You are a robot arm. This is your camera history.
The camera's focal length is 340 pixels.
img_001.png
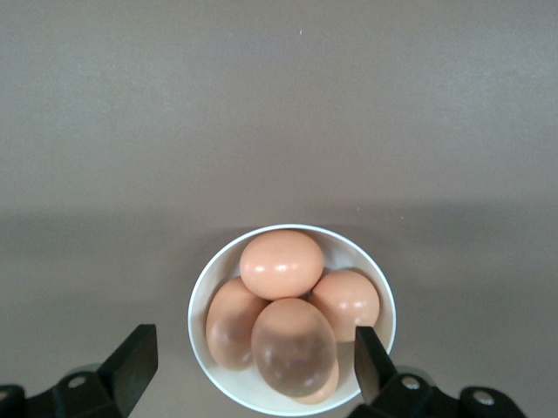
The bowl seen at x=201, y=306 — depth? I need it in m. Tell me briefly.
Roughly 0.201 m.
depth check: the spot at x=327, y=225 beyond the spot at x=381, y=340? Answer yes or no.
yes
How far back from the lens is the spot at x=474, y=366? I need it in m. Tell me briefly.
0.244 m from the camera.
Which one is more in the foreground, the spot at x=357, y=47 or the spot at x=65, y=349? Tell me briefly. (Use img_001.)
The spot at x=357, y=47.
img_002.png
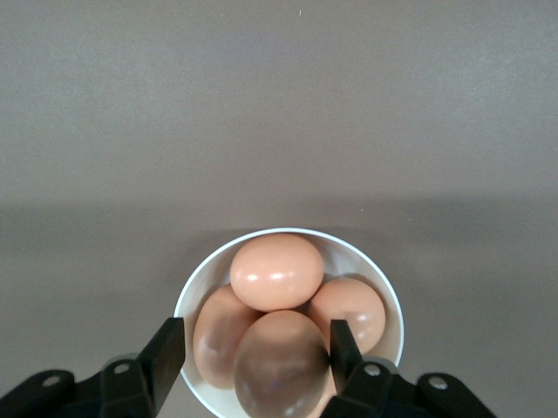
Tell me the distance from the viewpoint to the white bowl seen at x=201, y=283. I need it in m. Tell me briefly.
Roughly 0.184 m from the viewpoint.
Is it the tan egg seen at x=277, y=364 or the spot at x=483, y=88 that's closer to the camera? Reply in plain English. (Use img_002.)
The tan egg seen at x=277, y=364, by the look of it.
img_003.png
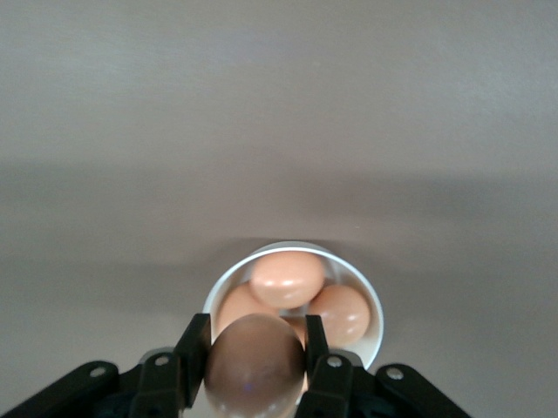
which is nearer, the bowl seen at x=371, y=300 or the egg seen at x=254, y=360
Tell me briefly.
the egg
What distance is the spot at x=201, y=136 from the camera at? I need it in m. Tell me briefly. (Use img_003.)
That's 0.237 m.
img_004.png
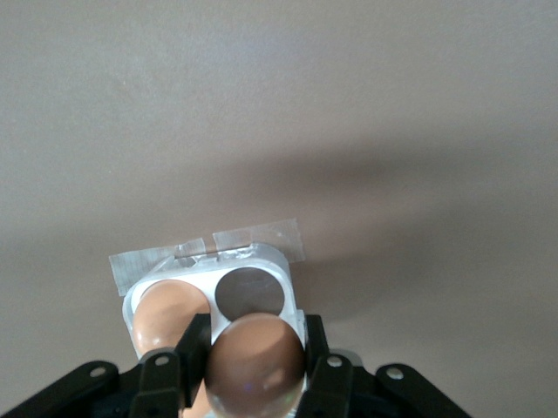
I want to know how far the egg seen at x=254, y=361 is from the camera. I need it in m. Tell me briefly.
I'd say 0.135 m.
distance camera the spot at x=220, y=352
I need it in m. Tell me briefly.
The camera is 0.142 m from the spot at x=220, y=352.
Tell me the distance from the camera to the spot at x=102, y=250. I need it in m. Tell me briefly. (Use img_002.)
Looks like 0.212 m.
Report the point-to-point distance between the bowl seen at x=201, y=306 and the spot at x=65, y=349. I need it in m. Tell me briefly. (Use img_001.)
Close to 0.129 m.
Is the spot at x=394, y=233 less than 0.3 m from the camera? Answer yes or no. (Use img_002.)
yes
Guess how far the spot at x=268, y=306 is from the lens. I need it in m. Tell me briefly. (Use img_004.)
The depth is 0.203 m.
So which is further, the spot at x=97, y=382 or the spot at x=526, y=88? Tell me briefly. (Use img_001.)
That would be the spot at x=526, y=88.
